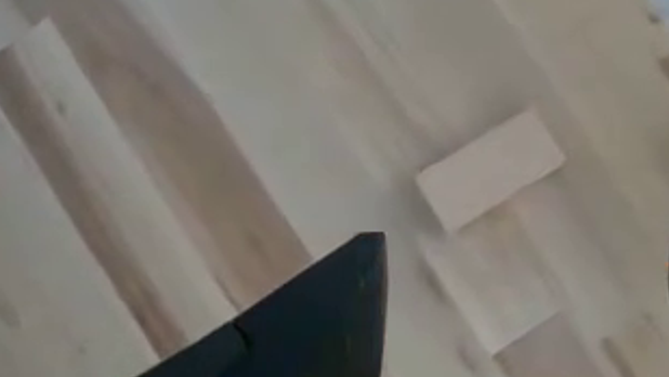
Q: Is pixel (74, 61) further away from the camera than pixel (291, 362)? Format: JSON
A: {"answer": true}
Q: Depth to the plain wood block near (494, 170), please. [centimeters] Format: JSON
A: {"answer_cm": 29.8}
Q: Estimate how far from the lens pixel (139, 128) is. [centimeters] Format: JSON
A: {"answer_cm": 35.3}
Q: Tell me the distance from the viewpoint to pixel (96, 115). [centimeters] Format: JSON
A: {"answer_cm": 35.8}
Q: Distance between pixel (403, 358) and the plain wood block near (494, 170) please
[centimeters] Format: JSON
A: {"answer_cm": 9.7}
